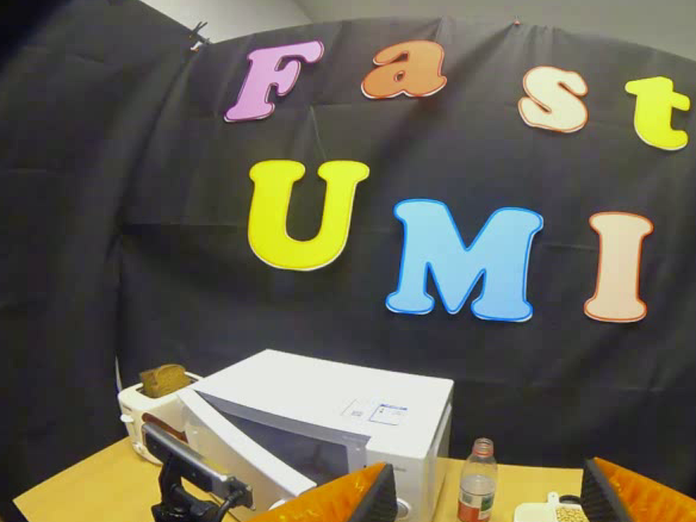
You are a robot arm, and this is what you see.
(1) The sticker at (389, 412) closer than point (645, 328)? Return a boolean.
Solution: True
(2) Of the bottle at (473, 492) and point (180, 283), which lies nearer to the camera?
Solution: The bottle at (473, 492)
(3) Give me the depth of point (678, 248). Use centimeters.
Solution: 68 cm
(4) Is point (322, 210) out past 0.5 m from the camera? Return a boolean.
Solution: True
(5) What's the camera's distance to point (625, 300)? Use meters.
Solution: 0.72 m
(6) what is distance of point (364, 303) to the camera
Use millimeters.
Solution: 934 mm
